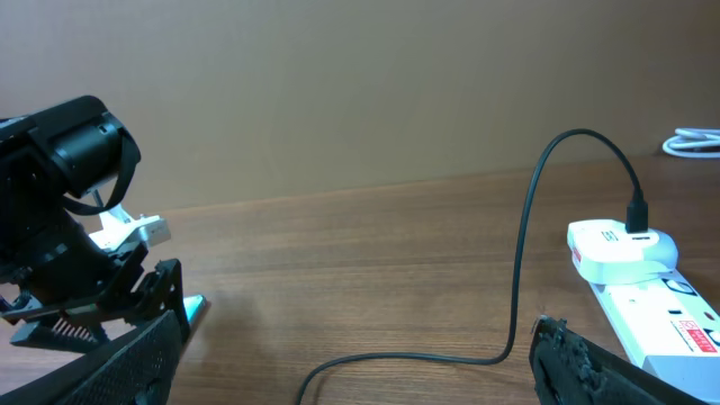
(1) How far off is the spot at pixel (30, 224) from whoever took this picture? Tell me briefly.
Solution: Somewhere near 26.0 cm.
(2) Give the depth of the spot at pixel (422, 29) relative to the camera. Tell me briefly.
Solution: Looks like 51.8 cm.
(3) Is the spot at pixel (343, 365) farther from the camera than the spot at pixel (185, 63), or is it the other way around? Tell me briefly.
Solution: The spot at pixel (185, 63) is farther.
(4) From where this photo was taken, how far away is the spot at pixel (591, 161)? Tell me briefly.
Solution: It's roughly 55.2 cm from the lens.
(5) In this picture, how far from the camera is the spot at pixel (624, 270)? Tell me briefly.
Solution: The depth is 29.1 cm.
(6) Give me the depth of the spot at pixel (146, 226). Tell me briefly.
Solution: Close to 35.9 cm.
